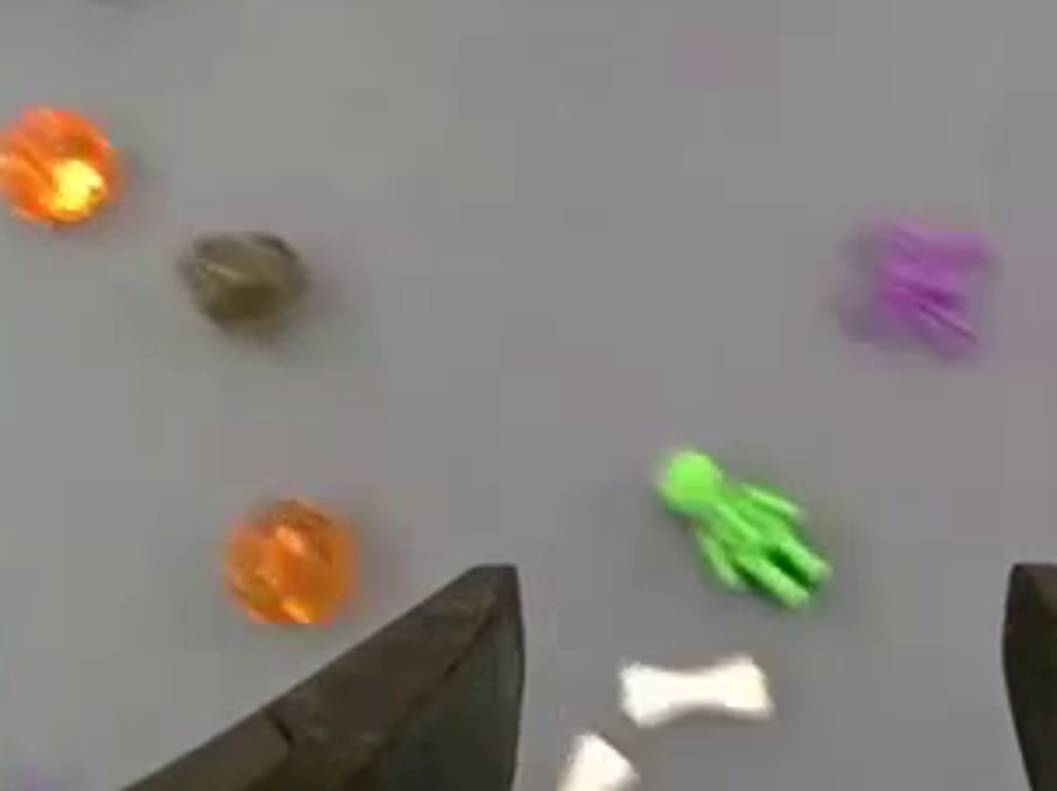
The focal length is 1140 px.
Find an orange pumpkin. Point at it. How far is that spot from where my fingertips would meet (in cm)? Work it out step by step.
Where the fingertips would meet: at (775, 637), depth ≈ 10.9 cm
Orange pumpkin: at (281, 561), depth ≈ 21.3 cm
Ahead = object depth - fingertip depth = 21.3 - 10.9 = 10.4 cm
Right of the fingertips ≈ -8.3 cm
Down from the fingertips ≈ 0.4 cm
Distance = sqrt(ahead^2 + right^2 + down^2) = sqrt(10.4^2 + (-8.3)^2 + 0.4^2) = 13.3 cm
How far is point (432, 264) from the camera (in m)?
0.23
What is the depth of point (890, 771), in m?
0.20
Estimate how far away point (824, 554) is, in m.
0.21
